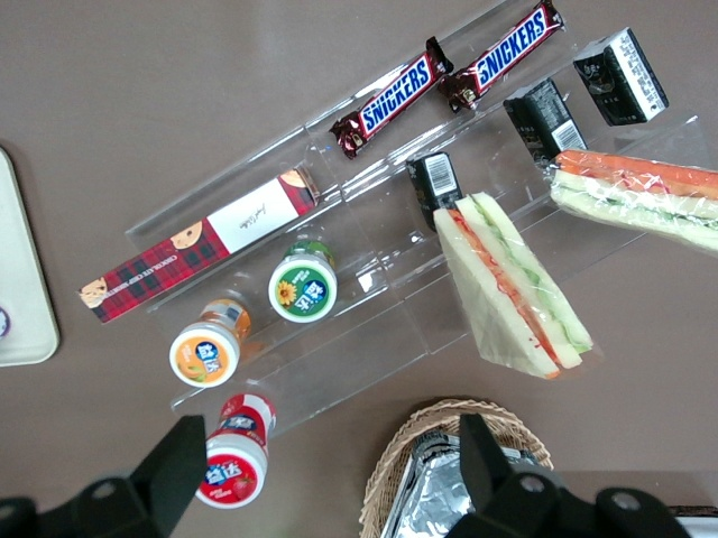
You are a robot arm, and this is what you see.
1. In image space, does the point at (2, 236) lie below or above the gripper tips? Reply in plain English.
The point at (2, 236) appears above the gripper tips in the picture.
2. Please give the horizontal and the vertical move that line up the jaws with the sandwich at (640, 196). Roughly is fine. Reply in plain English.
Approximately 8 inches to the right and 3 inches up.
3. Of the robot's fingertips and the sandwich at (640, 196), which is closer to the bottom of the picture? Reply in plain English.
The robot's fingertips are nearer the bottom of the picture than the sandwich at (640, 196).
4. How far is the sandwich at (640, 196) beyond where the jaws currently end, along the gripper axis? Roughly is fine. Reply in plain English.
Looks like 7 inches.
